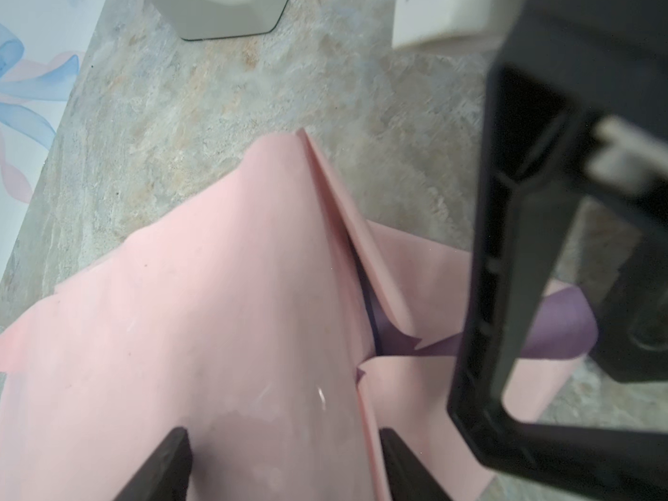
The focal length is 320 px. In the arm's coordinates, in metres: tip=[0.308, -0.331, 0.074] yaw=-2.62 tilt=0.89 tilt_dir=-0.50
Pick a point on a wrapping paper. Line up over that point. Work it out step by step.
Wrapping paper: pixel (146, 314)
Spot straight below the gripper: (354, 410)
Gap right in the image ≈ -0.059 m
Gap up in the image ≈ 0.037 m
Image right, in the arm's axes = (cos(yaw), sin(yaw)) = (cos(-2.62), sin(-2.62)) = (-0.867, -0.498)
Image up, in the arm's axes = (-sin(yaw), cos(yaw)) = (0.498, -0.867)
Move = gap right × image right + gap up × image up = -0.059 × (-0.867, -0.498) + 0.037 × (0.498, -0.867) = (0.070, -0.003) m
Target = tip + move = (0.308, -0.331) + (0.070, -0.003) = (0.378, -0.334) m
Length of the move = √(0.070² + (-0.003)²) = 0.070 m
Lined up before the move (within 0.02 m)? 0.070 ≥ 0.02, so no
